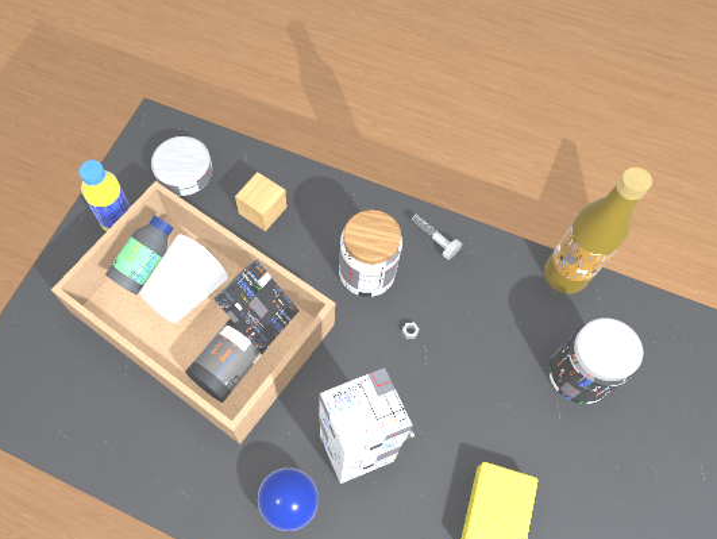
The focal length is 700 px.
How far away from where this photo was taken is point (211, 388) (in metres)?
0.823

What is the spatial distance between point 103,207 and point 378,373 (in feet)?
1.498

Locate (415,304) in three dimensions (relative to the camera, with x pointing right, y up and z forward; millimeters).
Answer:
(75, -48, 949)

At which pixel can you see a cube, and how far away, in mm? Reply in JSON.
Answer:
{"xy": [261, 201], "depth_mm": 950}

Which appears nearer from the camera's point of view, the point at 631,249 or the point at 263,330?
the point at 263,330

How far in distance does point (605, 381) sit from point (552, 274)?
0.179m

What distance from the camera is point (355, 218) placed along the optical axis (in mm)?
874

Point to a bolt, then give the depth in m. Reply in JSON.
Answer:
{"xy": [439, 238], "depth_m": 0.972}

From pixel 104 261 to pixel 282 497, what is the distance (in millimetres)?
397

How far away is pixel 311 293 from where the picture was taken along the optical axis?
86.7 centimetres

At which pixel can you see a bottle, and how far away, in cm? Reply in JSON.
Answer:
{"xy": [596, 234], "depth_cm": 83.6}

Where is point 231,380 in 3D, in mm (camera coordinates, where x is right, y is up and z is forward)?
(-155, -136, 839)

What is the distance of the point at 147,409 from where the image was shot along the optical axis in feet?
2.843

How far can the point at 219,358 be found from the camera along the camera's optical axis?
835 millimetres

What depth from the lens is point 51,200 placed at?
1.858 m

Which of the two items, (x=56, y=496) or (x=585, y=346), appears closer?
(x=585, y=346)

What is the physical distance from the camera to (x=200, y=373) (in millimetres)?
826

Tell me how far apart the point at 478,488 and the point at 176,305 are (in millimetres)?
424

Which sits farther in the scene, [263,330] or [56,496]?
[56,496]

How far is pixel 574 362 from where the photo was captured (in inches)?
32.74
